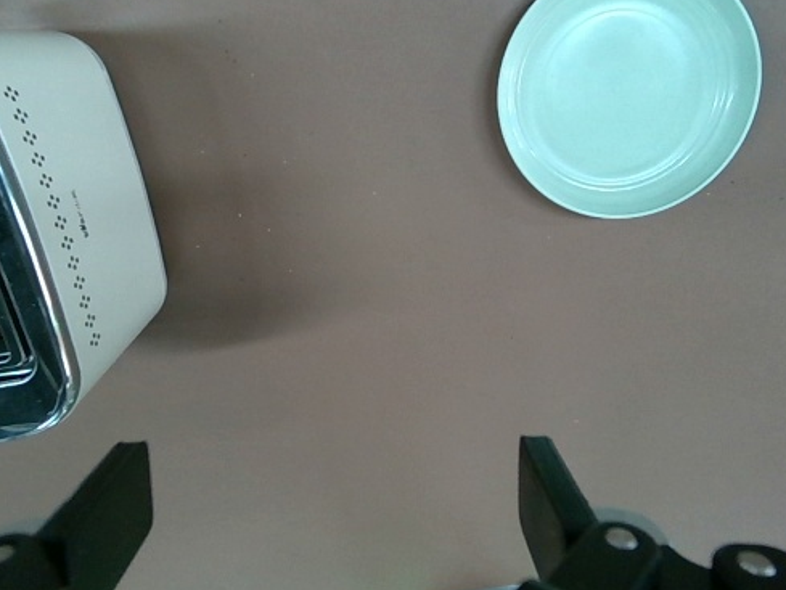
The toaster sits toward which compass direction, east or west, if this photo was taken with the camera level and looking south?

East

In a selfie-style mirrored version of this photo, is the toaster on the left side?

No

